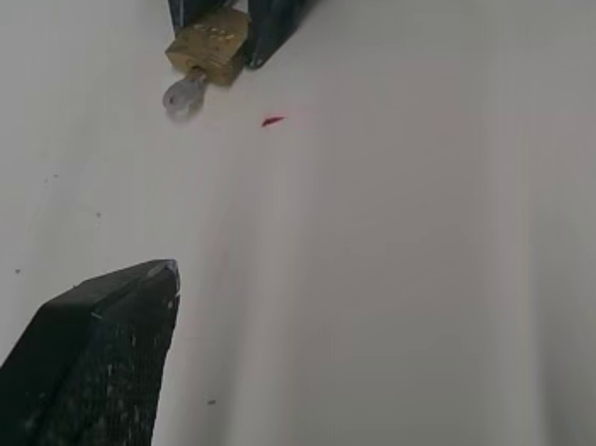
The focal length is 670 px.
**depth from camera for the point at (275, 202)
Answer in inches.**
7.4 in

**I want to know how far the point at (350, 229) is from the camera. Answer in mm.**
180 mm

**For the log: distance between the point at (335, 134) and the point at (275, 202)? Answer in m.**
0.027 m

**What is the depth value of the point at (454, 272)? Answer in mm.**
168 mm

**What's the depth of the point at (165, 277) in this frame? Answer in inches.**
4.0 in

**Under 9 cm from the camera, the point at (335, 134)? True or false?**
false

